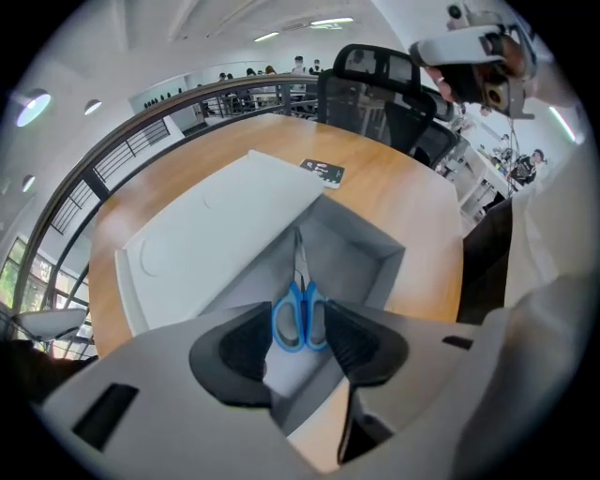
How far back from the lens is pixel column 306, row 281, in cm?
16.3
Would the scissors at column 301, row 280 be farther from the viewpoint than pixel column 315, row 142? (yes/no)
No.
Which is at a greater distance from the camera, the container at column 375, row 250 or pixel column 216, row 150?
pixel column 216, row 150
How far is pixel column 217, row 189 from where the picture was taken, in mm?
165
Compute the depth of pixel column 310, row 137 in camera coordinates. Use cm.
43.5
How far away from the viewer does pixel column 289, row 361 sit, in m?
0.126
